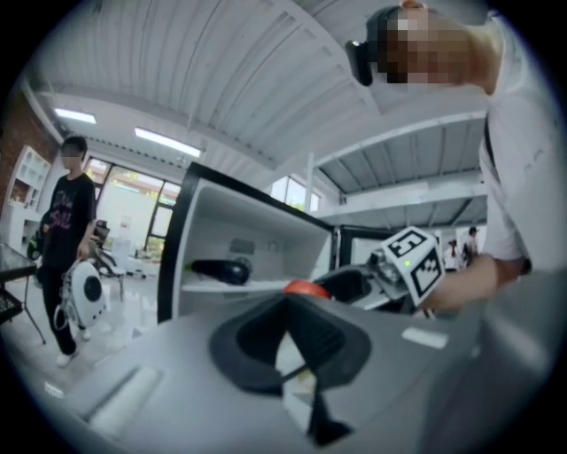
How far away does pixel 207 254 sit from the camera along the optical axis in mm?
348

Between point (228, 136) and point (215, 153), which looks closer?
point (228, 136)

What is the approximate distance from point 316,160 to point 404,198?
1775 millimetres

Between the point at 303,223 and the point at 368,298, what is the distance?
22.4cm

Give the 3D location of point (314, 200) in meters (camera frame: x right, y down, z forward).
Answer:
(1.308, -1.121, 5.690)

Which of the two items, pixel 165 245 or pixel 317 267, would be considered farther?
pixel 317 267

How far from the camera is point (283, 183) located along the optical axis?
16.092 feet

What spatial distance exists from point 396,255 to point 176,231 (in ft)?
0.99

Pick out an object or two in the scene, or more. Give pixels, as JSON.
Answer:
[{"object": "bystander", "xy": [67, 230]}]

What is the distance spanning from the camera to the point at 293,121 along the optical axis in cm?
158.7

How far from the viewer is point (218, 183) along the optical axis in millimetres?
193

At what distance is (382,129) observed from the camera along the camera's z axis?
1.18m

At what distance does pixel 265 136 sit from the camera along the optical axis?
6.311 ft

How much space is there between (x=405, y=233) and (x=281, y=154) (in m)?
2.55

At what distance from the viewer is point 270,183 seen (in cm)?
296.5

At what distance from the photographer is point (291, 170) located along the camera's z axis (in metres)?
2.44

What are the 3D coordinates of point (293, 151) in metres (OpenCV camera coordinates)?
(0.155, -1.339, 2.188)

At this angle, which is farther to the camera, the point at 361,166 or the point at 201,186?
the point at 361,166
